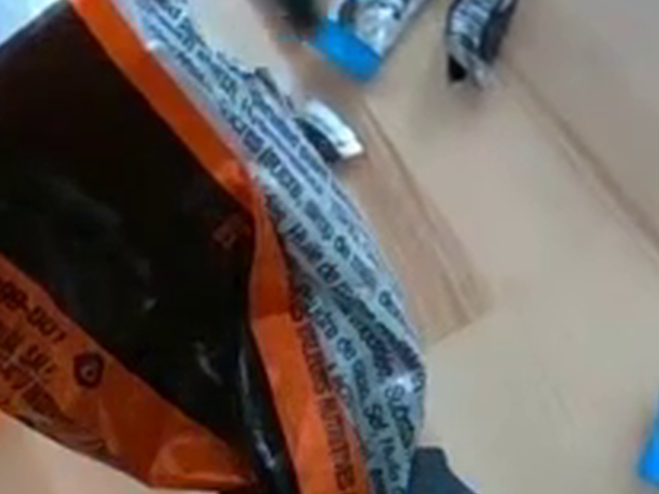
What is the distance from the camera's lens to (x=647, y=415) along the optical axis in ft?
1.094

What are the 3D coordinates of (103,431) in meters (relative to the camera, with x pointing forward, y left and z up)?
(0.091, 0.020, -0.017)

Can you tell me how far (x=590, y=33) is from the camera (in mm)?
408

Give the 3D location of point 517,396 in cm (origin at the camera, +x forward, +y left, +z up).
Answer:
(34.8, -6.2, -5.0)

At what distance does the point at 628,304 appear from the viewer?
1.157 feet

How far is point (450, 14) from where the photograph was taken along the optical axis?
0.413m

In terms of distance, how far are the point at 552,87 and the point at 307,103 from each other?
0.318 ft

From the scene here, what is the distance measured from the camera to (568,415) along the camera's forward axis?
34.1 cm

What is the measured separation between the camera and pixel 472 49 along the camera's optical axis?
399mm

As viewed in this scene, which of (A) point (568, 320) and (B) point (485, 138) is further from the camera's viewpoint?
(B) point (485, 138)

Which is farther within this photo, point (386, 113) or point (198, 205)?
point (386, 113)

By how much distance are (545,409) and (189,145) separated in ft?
0.912

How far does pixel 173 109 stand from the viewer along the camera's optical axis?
84mm

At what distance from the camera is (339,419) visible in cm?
8.9

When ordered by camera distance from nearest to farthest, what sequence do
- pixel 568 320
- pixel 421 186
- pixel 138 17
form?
1. pixel 138 17
2. pixel 568 320
3. pixel 421 186

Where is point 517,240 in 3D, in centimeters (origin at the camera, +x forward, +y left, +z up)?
(37.6, -6.6, 0.2)

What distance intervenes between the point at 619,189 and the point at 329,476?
30.8 centimetres

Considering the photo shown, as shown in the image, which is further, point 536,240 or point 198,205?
point 536,240

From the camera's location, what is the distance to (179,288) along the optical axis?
88 millimetres

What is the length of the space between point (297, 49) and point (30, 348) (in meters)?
0.368

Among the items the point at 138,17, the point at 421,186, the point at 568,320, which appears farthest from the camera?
the point at 421,186

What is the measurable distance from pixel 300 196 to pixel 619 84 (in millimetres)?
328

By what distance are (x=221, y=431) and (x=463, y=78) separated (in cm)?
33.3
